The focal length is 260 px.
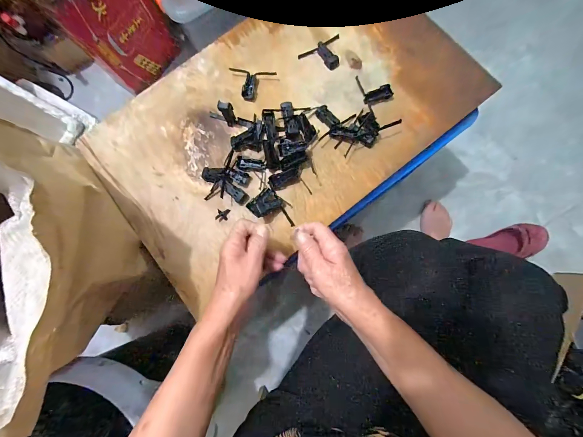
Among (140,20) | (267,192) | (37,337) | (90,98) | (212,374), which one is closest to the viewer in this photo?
(37,337)

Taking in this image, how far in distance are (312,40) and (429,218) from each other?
1.723 ft

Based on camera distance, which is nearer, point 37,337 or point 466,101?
point 37,337

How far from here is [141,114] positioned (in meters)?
0.47

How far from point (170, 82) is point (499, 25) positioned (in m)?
1.09

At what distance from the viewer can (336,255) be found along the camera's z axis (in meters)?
0.29

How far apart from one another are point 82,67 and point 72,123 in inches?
13.71

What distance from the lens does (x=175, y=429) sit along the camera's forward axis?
0.840ft

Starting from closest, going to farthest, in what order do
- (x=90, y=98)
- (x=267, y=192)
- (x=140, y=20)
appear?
(x=267, y=192)
(x=140, y=20)
(x=90, y=98)

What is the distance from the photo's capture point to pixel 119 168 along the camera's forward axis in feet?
1.48

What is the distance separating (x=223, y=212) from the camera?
1.411 ft

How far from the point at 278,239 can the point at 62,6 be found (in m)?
0.67

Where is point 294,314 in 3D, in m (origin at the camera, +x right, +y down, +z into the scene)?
(0.009, 0.262, 0.705)

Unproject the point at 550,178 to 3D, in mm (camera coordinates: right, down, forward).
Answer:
(753, -116, 755)

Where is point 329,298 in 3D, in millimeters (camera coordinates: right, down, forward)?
(41, 86, 278)

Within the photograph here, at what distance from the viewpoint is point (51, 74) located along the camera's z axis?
2.614 feet

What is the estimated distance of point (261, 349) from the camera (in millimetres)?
689

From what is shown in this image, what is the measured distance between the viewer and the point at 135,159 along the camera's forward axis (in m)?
0.46

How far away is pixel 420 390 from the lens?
257 mm

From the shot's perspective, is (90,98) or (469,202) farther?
(90,98)

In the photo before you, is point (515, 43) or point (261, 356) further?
point (515, 43)

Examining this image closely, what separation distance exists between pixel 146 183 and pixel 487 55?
45.98 inches

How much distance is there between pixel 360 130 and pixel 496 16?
912 millimetres
